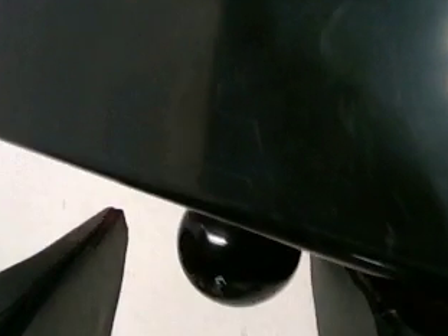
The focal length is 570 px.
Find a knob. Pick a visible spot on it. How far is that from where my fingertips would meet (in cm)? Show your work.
Where the fingertips would meet: at (216, 224), depth ≈ 14.9 cm
Knob: at (232, 264), depth ≈ 12.4 cm
Ahead = object depth - fingertip depth = 12.4 - 14.9 = -2.5 cm
Right of the fingertips ≈ 0.4 cm
Down from the fingertips ≈ 0.6 cm
Straight-line distance = √(ahead² + right² + down²) = √((-2.5)² + 0.4² + 0.6²) = 2.6 cm
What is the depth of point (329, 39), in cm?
8.4
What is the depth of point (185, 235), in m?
0.129
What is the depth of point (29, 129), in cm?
12.8
